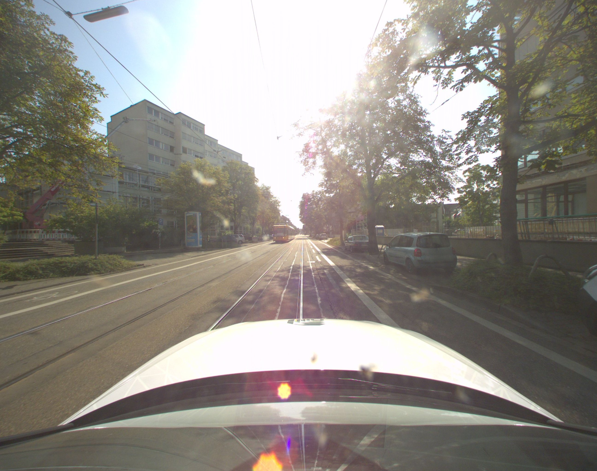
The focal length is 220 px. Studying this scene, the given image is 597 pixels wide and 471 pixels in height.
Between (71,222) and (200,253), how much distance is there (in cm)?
878

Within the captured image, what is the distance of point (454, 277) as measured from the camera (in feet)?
19.9

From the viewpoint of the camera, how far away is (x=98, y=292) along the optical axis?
6.13m

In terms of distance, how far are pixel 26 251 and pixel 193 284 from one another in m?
19.0

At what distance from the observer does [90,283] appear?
755 centimetres

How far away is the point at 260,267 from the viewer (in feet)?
32.4

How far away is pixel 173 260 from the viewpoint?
14301 millimetres

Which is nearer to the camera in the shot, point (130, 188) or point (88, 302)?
point (88, 302)

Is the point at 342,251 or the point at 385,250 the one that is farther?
the point at 342,251

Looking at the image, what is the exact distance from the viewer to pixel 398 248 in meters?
9.63

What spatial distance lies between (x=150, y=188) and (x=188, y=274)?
34.4 meters

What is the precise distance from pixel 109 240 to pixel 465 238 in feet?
88.6

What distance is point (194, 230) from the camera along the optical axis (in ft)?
74.1

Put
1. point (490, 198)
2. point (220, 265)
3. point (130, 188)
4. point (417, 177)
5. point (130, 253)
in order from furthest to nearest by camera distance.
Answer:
point (490, 198) → point (130, 188) → point (130, 253) → point (417, 177) → point (220, 265)

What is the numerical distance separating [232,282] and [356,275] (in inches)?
169

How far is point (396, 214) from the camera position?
46020 mm

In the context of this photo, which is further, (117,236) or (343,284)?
(117,236)

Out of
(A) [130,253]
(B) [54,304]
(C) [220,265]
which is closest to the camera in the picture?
(B) [54,304]

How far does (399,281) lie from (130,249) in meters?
26.0

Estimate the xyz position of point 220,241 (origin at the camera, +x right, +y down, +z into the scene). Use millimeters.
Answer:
(-10352, 871, 28081)

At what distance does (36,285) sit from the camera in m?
7.24

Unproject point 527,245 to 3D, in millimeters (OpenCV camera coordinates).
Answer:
(8828, 444, 8765)

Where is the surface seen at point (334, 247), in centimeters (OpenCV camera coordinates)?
(335, 140, 2362)
